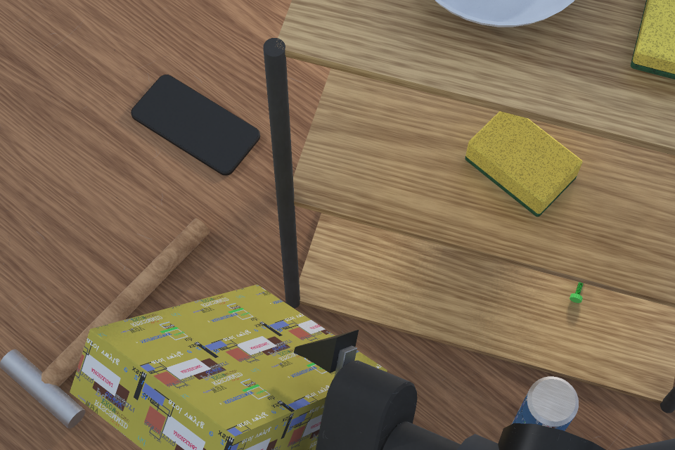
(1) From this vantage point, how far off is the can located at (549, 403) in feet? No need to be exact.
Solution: ~4 ft
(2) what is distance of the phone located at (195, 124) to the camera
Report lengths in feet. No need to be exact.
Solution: ~5 ft
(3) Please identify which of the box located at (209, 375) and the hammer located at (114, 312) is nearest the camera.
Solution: the box
